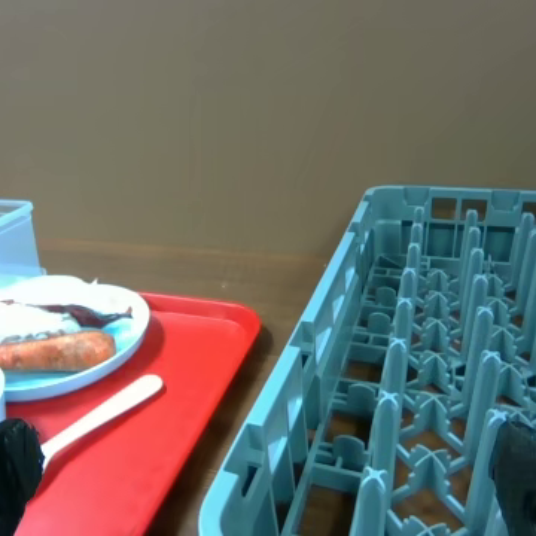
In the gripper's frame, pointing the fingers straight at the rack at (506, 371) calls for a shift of 0.182 m right and 0.151 m down.
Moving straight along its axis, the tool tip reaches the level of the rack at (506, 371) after 0.226 m.
